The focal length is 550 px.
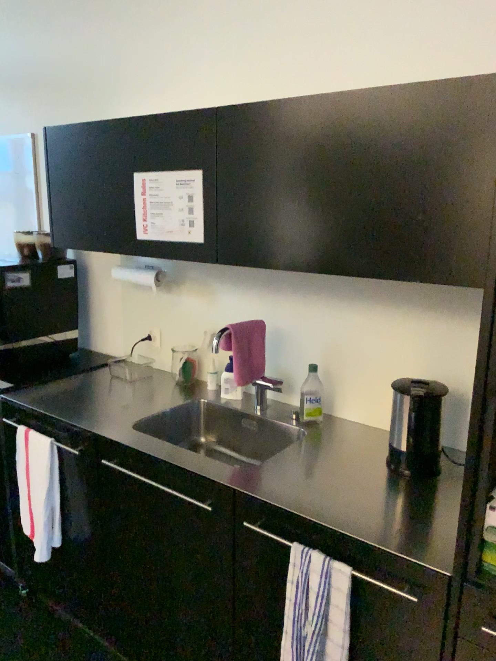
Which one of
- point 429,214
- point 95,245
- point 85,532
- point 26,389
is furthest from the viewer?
point 26,389

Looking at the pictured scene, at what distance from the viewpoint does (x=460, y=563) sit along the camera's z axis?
1.09 m

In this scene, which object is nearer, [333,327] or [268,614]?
[268,614]

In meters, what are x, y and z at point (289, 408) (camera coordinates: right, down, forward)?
(0.15, 0.31, 1.98)

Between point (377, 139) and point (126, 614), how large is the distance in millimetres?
1644

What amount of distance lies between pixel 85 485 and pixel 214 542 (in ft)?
1.79

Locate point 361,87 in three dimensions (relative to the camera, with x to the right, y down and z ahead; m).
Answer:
(0.34, -0.69, 1.61)

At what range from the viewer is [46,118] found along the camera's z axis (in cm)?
260

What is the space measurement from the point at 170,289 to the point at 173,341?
219 millimetres

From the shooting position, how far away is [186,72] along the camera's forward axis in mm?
2047

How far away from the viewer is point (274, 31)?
180cm

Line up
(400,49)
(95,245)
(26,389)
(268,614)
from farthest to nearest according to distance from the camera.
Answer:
(26,389) > (95,245) > (400,49) > (268,614)

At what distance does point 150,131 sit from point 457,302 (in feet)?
3.53

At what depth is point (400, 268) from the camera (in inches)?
51.9

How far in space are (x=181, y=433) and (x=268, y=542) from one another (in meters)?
0.72

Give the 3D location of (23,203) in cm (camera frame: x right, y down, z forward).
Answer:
(-113, -60, 278)

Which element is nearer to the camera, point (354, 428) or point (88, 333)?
point (354, 428)

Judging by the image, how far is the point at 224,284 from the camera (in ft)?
6.93

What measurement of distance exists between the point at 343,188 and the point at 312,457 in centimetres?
79

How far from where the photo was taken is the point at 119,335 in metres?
2.54

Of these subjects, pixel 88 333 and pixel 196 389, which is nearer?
pixel 196 389

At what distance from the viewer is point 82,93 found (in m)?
2.41

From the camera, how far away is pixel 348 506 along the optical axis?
133cm
